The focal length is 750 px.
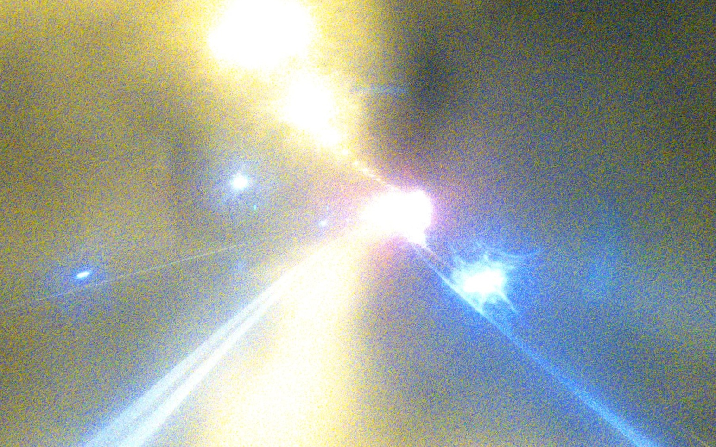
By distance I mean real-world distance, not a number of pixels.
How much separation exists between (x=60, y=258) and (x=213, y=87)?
8.22 m

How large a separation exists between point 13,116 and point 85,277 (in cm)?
326

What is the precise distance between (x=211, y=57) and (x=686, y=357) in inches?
546

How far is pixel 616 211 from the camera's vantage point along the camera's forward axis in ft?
37.9

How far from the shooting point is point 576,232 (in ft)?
41.7

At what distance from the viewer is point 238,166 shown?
44.8 meters

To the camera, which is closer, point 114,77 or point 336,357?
point 336,357

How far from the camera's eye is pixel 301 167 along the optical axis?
6627 centimetres

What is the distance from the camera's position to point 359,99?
25.9 metres

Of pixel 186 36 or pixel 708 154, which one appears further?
pixel 186 36

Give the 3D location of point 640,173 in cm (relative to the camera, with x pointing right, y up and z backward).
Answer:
(373, 63, -981)

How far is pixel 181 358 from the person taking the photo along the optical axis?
7.18m

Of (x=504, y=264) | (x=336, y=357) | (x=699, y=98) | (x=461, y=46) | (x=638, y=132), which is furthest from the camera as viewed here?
(x=504, y=264)

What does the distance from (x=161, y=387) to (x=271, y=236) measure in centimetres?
3247

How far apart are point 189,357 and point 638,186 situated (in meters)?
6.30

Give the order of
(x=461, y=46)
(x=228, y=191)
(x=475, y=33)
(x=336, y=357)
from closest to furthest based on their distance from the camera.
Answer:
(x=336, y=357), (x=475, y=33), (x=461, y=46), (x=228, y=191)

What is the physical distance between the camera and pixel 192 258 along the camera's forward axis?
22038 millimetres

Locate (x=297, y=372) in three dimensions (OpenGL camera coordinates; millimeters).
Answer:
(-560, -1319, -6975)

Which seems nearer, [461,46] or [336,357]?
[336,357]

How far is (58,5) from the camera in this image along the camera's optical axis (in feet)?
43.0

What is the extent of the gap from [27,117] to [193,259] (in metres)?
7.92

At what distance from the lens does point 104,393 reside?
6164 mm

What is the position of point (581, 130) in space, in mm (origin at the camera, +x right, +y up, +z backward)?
(3749, 1491, -12468)
